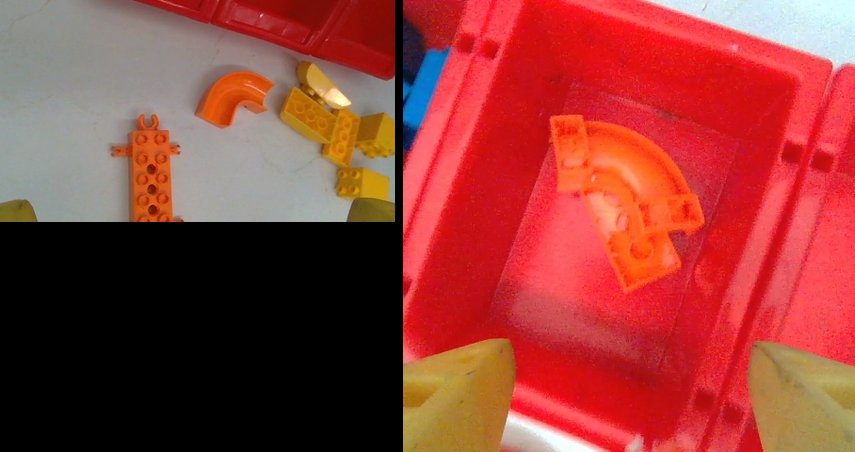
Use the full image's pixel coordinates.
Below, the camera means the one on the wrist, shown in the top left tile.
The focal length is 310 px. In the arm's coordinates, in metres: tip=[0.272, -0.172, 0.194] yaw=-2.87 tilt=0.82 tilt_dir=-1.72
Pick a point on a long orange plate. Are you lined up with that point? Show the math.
Long orange plate: at (149, 191)
Going straight down, the gripper lands at: (103, 200)
Offset right in the picture ≈ 0.033 m
Offset up in the picture ≈ 0.006 m
Picture right, in the arm's axes = (cos(yaw), sin(yaw)) = (cos(-2.87), sin(-2.87)) = (-0.963, -0.268)
Picture up, in the arm's axes = (-sin(yaw), cos(yaw)) = (0.268, -0.963)
Move = offset right * picture right + offset up * picture up = 0.033 * (-0.963, -0.268) + 0.006 * (0.268, -0.963) = (-0.030, -0.015) m
New position = tip + move = (0.272, -0.172) + (-0.030, -0.015) = (0.242, -0.187) m
Length of the move = sqrt((-0.030)^2 + (-0.015)^2) = 0.034 m
Lined up (within 0.02 m)? 0.034 >= 0.02, so no
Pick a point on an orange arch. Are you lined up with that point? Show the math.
Orange arch: at (233, 97)
Going straight down, the gripper lands at: (103, 200)
Offset right in the picture ≈ 0.115 m
Offset up in the picture ≈ 0.093 m
Picture right, in the arm's axes = (cos(yaw), sin(yaw)) = (cos(-2.87), sin(-2.87)) = (-0.963, -0.268)
Picture up, in the arm's axes = (-sin(yaw), cos(yaw)) = (0.268, -0.963)
Move = offset right * picture right + offset up * picture up = 0.115 * (-0.963, -0.268) + 0.093 * (0.268, -0.963) = (-0.086, -0.120) m
New position = tip + move = (0.272, -0.172) + (-0.086, -0.120) = (0.186, -0.292) m
Length of the move = sqrt((-0.086)^2 + (-0.120)^2) = 0.148 m
Lined up (within 0.02 m)? 0.148 >= 0.02, so no
